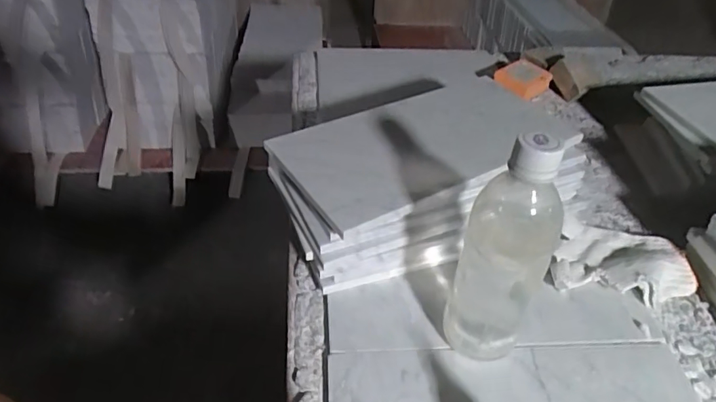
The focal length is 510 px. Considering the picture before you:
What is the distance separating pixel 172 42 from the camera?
62.40 inches

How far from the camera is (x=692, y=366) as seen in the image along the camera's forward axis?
454 millimetres

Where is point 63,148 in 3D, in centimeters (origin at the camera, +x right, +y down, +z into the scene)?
(-97.0, -17.2, 168.1)

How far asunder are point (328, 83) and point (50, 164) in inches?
45.74

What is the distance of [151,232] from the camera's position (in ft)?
5.466

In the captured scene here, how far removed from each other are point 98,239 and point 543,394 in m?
1.542

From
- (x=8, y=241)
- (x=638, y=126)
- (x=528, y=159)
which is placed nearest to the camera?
(x=528, y=159)

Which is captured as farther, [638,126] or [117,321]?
[117,321]

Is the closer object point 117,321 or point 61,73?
point 117,321

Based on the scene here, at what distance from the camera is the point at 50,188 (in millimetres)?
1591

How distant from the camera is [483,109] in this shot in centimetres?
57.1

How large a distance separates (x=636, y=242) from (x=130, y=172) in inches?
60.30

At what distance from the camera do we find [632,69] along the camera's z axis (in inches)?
37.18

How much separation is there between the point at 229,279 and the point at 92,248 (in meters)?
0.436

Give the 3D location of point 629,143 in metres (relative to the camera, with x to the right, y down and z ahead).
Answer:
(0.405, -0.085, 0.759)

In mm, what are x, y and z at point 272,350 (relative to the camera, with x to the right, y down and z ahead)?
(-227, 397, 1349)

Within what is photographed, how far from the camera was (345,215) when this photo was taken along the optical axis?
0.443 m

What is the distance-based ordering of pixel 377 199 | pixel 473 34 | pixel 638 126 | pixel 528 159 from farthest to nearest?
1. pixel 473 34
2. pixel 638 126
3. pixel 377 199
4. pixel 528 159

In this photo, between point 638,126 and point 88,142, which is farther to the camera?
point 88,142

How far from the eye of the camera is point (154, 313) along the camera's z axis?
4.629ft

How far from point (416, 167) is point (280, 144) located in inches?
5.51

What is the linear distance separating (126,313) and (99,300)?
0.090 m

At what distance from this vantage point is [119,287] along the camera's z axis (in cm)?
158.2
